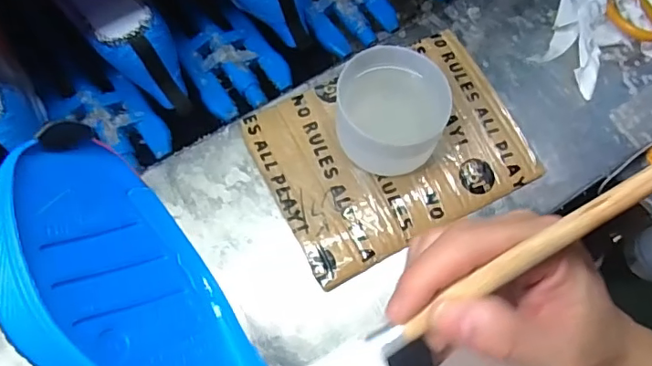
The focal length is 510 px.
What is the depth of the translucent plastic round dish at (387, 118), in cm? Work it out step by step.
Endpoints: (393, 45), (393, 176)
True span ≈ 11.4 cm
Span in pixels = 176 - 45 = 131 px
Distance from the camera = focal length × true span / span in pixels = 510 × 11.4 / 131 = 44.4 cm
